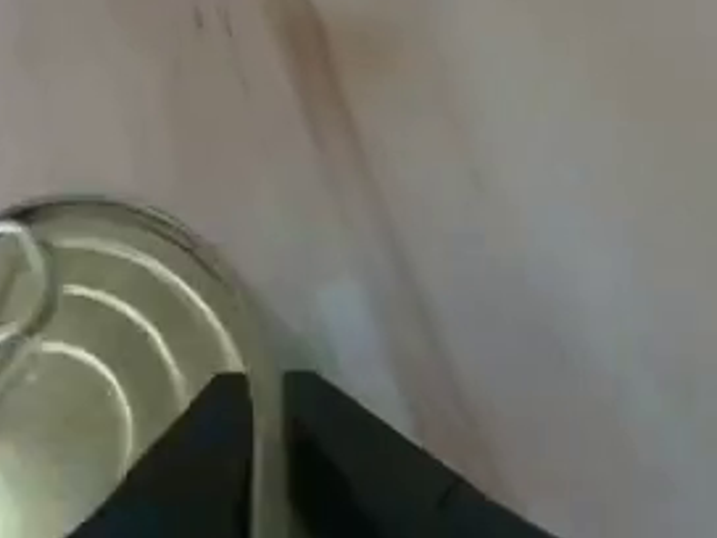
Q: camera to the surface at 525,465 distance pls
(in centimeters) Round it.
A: Estimated at 16 cm.
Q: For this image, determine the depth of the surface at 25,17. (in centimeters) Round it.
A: Estimated at 20 cm.
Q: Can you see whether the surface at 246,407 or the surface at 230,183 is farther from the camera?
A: The surface at 230,183.
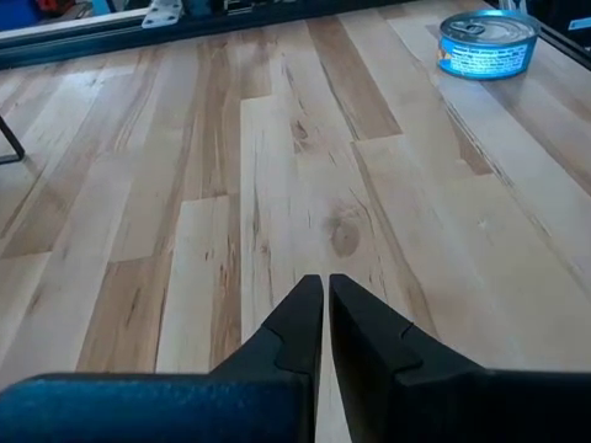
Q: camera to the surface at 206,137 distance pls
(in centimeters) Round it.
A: Estimated at 35 cm.
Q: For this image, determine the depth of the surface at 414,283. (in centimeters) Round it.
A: Estimated at 22 cm.
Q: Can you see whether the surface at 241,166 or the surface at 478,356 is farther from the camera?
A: The surface at 241,166.
